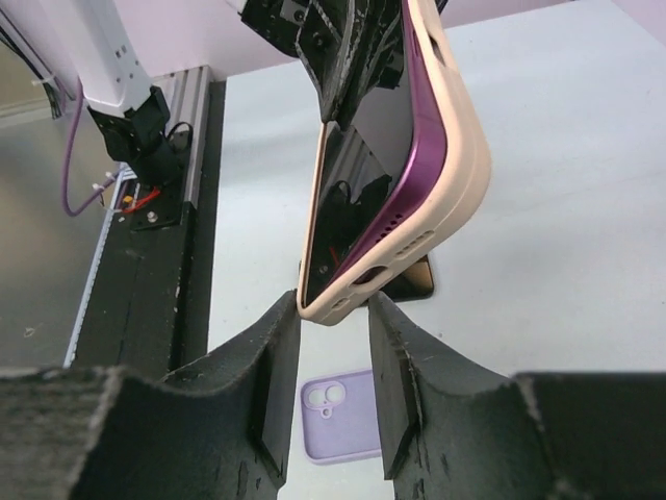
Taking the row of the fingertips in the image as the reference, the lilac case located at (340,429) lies below it.
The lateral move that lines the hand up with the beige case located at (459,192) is 2.6 centimetres to the right.
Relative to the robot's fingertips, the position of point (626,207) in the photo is higher.
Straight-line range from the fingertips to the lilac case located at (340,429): 26.4 centimetres.
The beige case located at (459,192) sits 8.1 centimetres from the camera.
